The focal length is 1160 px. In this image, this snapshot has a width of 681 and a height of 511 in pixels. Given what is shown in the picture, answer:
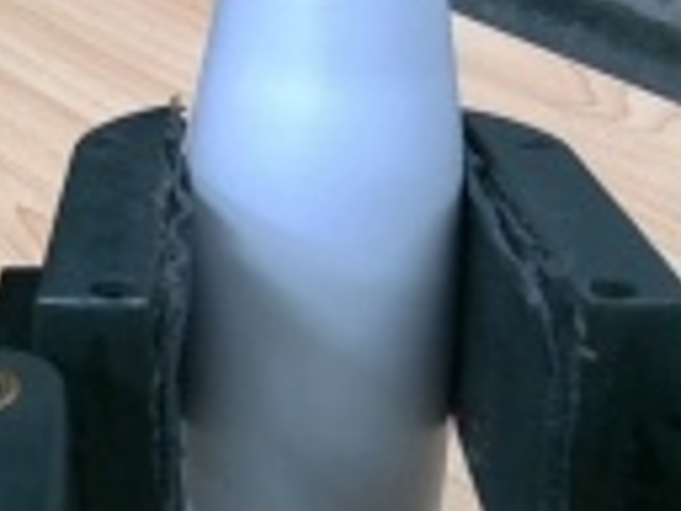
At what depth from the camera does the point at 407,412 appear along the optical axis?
0.314 ft

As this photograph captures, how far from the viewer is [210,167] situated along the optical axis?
0.292 ft

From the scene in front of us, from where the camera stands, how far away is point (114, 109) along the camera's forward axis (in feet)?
1.359

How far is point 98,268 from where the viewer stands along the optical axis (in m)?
0.077

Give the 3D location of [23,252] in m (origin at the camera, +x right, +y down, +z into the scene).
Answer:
(-0.102, -0.001, 0.367)

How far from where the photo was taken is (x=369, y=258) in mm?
89

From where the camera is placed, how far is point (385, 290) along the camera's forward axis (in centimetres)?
9.0

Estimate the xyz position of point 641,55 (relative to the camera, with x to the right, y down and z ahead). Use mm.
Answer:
(348, -236, 1382)

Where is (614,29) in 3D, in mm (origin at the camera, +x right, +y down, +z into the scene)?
(325, -273, 1409)

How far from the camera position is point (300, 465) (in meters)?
0.094

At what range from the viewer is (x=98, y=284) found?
0.246ft

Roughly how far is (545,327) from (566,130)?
1.134 feet

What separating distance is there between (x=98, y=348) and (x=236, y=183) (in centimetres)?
1.9

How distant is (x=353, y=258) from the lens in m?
0.089

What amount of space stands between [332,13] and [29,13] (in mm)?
398

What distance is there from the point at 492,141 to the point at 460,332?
1.6cm
